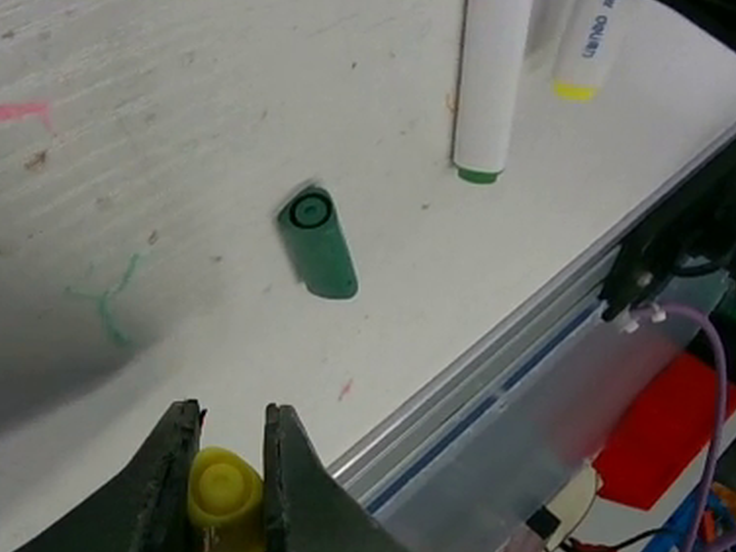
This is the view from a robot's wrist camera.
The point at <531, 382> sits 41.6 cm from the camera.
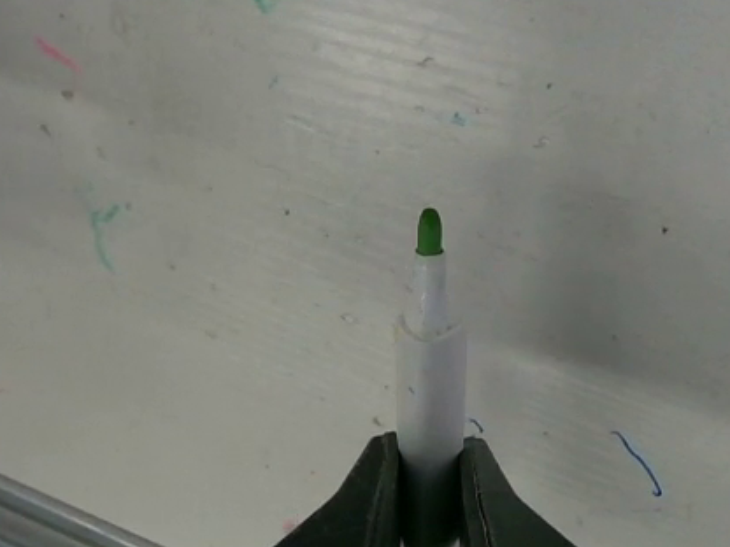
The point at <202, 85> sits 17.6 cm from the camera.
